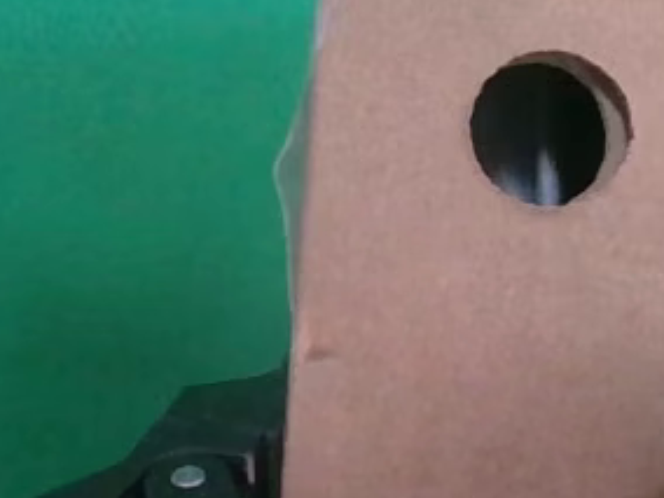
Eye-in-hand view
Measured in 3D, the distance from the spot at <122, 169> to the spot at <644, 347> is 28.4 centimeters.
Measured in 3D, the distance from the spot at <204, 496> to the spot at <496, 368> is 3.9 centimeters.
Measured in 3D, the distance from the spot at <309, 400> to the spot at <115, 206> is 26.7 centimeters.
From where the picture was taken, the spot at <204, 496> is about 11.4 centimeters away.
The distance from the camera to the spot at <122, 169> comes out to 38.2 centimeters.
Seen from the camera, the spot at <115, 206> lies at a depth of 38.1 centimeters.
